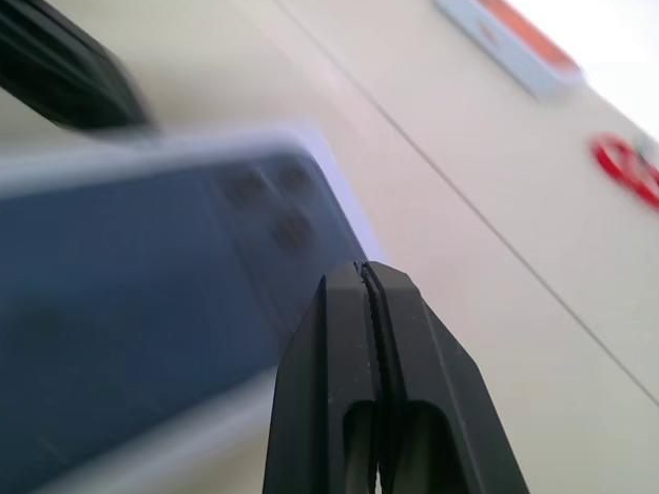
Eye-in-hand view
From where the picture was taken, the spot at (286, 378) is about 6 cm away.
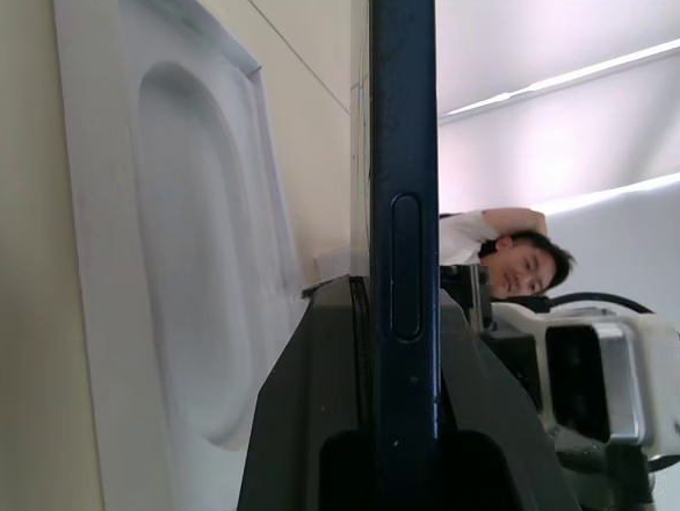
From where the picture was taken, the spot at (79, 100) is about 13 cm away.
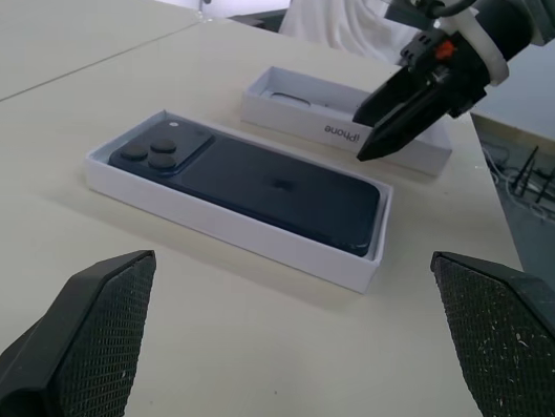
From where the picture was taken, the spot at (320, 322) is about 20 cm away.
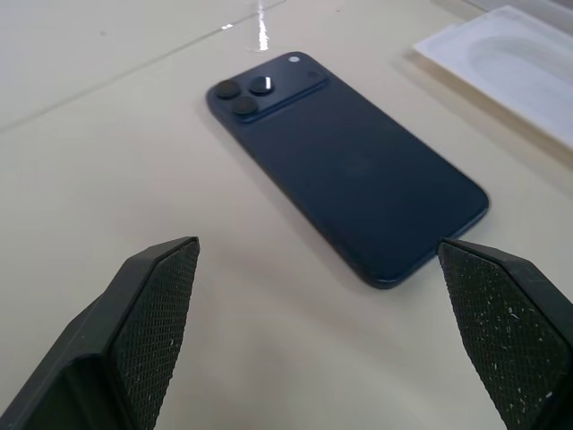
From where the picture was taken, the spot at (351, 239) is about 15 cm away.
